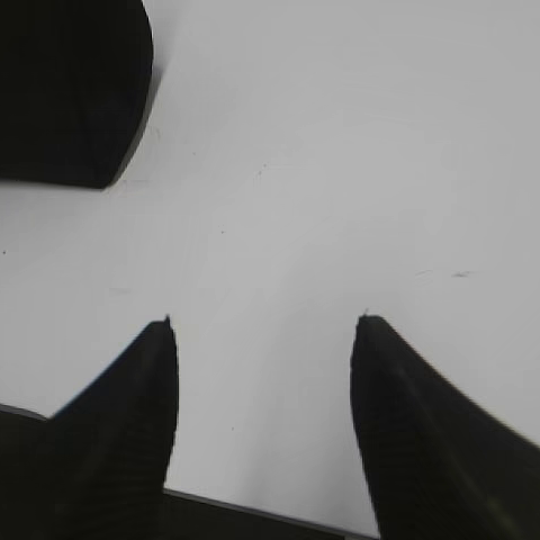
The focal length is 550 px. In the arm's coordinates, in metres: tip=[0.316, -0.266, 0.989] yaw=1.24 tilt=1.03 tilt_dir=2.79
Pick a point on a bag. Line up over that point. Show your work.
Bag: pixel (32, 87)
Where the gripper would land: (248, 526)
Gap right in the picture ~ -0.146 m
Gap up in the picture ~ 0.253 m
Picture right, in the arm's axes = (cos(yaw), sin(yaw)) = (cos(1.24), sin(1.24)) = (0.325, 0.946)
Picture up, in the arm's axes = (-sin(yaw), cos(yaw)) = (-0.946, 0.325)
Move = gap right * picture right + gap up * picture up = -0.146 * (0.325, 0.946) + 0.253 * (-0.946, 0.325) = (-0.287, -0.056) m
Goal = tip + move = (0.316, -0.266) + (-0.287, -0.056) = (0.029, -0.322) m
Distance to move = sqrt((-0.287)**2 + (-0.056)**2) = 0.292 m
Lined up before moving (within 0.02 m)? 0.292 >= 0.02, so no
